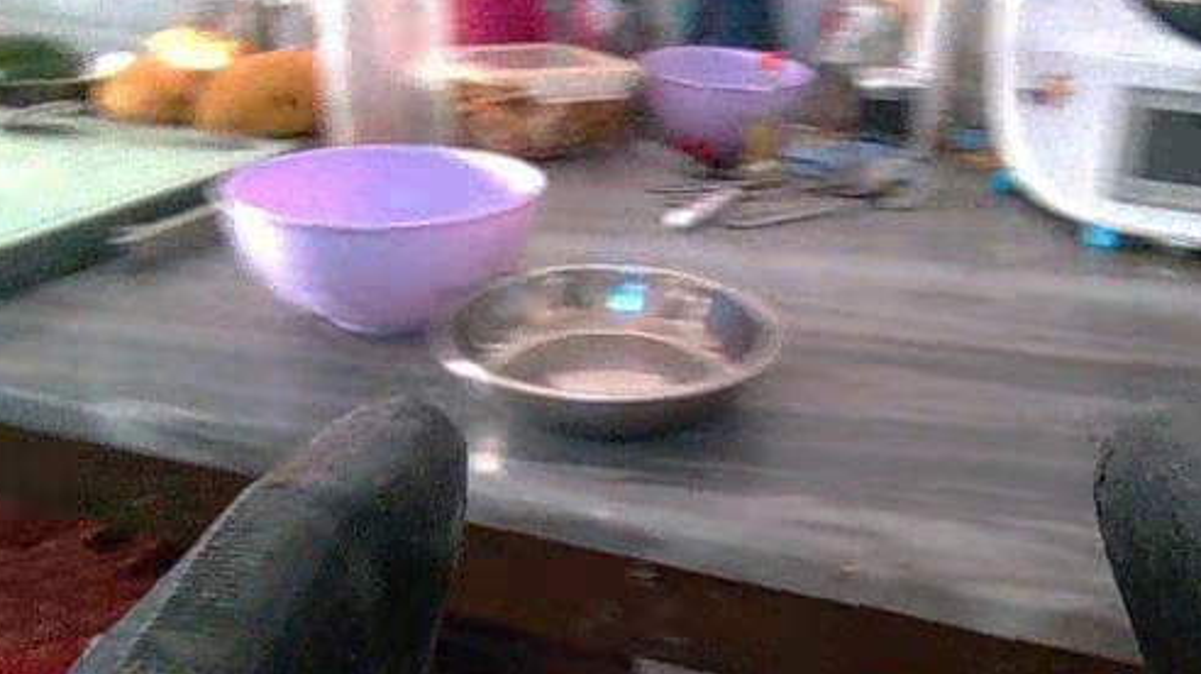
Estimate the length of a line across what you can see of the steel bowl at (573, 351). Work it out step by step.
Real size: about 12.8 cm
Edges: (435, 351), (777, 351)
Apparent size = 777 - 435 = 342 px
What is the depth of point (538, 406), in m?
0.345
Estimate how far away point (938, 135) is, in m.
0.722
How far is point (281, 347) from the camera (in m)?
0.400
